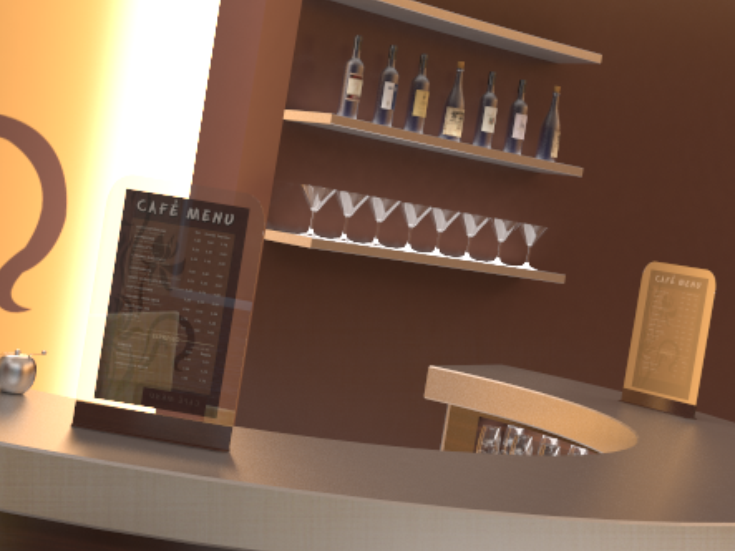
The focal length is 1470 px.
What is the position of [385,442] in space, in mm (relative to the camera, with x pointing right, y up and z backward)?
(71, -639, -5639)

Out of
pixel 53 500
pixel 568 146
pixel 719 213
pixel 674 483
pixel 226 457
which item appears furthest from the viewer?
pixel 719 213

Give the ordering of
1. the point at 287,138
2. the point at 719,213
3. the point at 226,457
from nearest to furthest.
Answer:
the point at 226,457
the point at 287,138
the point at 719,213

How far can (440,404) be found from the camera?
5780 mm

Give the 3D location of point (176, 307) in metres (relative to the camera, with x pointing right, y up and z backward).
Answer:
(-0.31, -0.05, -2.37)

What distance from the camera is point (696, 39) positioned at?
6.25 metres

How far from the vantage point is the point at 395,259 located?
522 cm

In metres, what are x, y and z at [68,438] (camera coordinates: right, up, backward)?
(-0.46, -0.25, -2.26)

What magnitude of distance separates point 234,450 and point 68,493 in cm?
33

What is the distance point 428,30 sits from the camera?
18.1 feet

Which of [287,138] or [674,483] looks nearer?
[674,483]

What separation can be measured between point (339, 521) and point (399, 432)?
3534 millimetres

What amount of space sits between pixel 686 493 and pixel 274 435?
762 mm

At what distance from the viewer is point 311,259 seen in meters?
5.29

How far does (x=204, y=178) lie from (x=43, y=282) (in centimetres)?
122

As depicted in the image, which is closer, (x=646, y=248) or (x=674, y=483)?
(x=674, y=483)

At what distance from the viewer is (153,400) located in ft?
7.80

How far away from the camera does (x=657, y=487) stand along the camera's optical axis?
2715 mm

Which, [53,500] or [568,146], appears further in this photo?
[568,146]

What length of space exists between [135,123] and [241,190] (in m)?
0.62

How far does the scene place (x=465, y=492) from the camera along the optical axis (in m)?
2.34

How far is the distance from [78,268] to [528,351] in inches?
72.2

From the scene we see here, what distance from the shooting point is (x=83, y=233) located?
549cm
